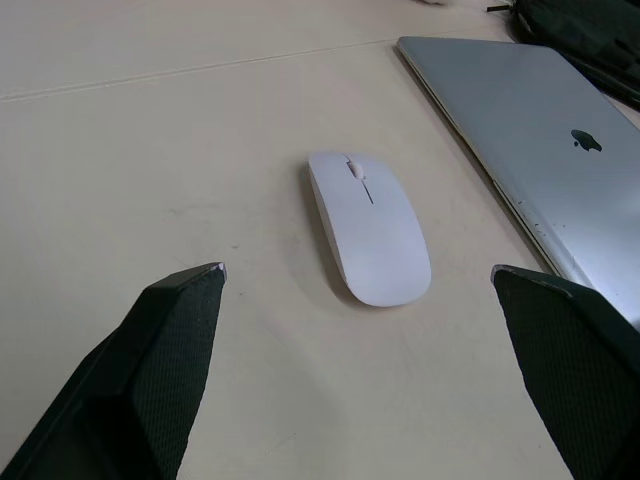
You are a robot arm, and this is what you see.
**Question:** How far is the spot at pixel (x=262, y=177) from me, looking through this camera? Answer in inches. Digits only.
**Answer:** 8.9

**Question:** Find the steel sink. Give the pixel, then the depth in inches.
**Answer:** can't see any steel sink

